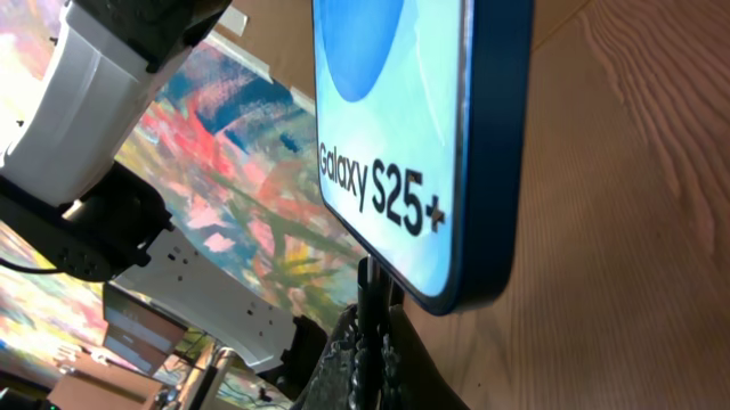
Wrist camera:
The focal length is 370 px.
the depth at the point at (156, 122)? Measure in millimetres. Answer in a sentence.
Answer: The point at (156, 122) sits about 1026 millimetres away.
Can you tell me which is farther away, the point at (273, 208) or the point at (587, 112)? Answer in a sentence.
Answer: The point at (273, 208) is the farther one.
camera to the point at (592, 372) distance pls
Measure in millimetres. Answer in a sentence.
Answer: The camera is 292 millimetres from the point at (592, 372).
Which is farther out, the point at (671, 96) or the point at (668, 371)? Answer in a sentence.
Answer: The point at (671, 96) is deeper.
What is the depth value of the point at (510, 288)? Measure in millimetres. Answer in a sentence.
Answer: That's 417 millimetres.
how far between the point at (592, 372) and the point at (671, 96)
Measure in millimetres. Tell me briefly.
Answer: approx 285 millimetres
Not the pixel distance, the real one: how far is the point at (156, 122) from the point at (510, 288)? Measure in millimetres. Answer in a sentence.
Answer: I get 1011 millimetres.
